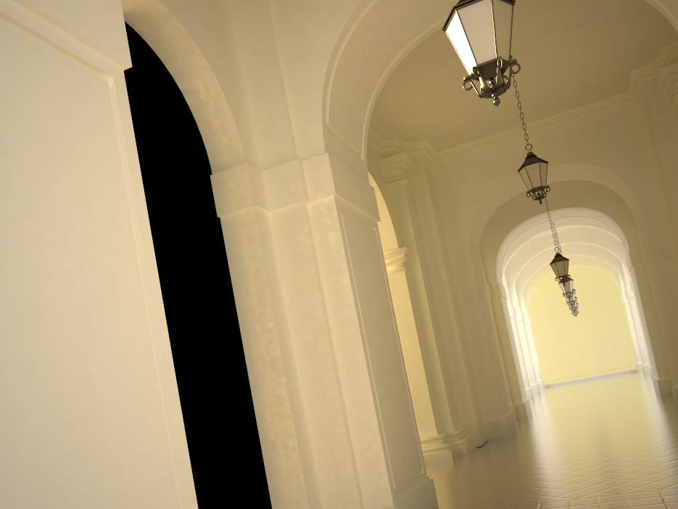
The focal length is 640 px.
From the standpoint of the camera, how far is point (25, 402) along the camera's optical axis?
7.89 feet

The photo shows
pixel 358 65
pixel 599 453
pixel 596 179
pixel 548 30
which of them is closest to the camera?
pixel 358 65

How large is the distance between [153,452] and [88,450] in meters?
0.42

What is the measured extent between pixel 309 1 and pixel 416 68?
4.31m

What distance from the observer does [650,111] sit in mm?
12842

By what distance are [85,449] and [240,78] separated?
5.06 metres

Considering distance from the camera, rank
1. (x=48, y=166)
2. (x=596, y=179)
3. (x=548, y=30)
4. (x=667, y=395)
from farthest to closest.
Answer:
(x=667, y=395) → (x=596, y=179) → (x=548, y=30) → (x=48, y=166)

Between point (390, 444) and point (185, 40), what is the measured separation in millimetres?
4298

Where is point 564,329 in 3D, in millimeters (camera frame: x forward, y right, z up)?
(38476, 13785, -4568)

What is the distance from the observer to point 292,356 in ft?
20.7

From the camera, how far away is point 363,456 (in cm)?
604

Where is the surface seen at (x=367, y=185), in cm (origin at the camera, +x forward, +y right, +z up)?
(768, 33, 79)

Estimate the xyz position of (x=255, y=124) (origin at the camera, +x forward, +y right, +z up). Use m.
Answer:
(6.87, -0.86, 1.33)

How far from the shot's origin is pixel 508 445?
1219 centimetres

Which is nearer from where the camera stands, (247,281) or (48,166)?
(48,166)

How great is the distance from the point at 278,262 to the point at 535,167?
5.70 meters

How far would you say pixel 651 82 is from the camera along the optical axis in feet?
41.6

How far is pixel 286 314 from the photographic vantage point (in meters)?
6.43

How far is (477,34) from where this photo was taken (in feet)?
14.6

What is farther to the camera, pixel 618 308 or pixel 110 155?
pixel 618 308

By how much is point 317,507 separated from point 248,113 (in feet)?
13.4

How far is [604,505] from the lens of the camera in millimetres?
6067

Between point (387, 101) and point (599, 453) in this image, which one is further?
point (387, 101)
